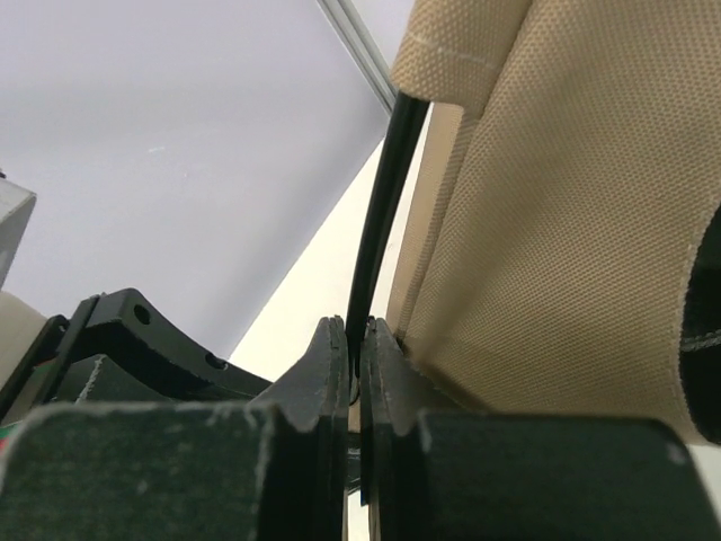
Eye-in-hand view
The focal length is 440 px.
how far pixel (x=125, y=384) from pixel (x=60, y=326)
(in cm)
4.0 cm
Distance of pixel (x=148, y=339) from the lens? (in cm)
14.8 cm
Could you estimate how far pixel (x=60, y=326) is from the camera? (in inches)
5.8 in
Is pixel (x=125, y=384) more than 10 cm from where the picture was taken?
yep
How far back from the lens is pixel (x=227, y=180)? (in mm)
626 mm
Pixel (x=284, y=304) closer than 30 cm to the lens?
nope
